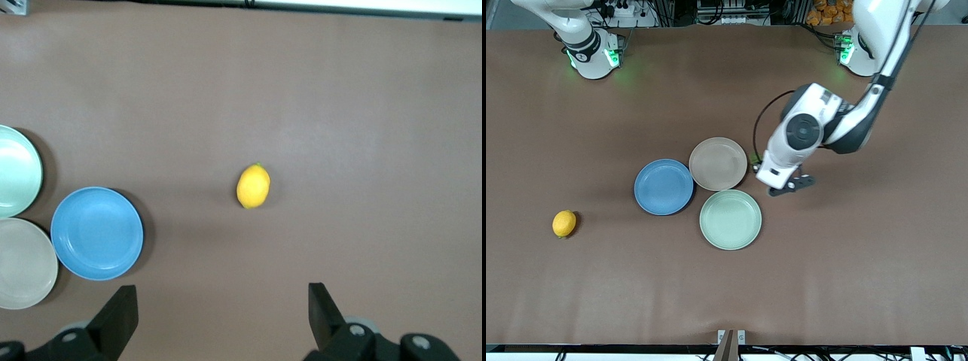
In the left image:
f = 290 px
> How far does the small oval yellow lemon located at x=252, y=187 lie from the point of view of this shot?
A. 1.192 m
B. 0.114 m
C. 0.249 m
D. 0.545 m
D. 0.545 m
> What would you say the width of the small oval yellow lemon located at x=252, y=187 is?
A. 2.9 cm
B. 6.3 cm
B. 6.3 cm
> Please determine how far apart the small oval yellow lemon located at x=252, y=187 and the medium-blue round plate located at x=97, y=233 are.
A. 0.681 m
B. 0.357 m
B. 0.357 m
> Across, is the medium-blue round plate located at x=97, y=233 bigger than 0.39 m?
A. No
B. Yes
A. No
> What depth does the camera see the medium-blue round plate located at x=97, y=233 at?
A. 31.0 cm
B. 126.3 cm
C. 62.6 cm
C. 62.6 cm
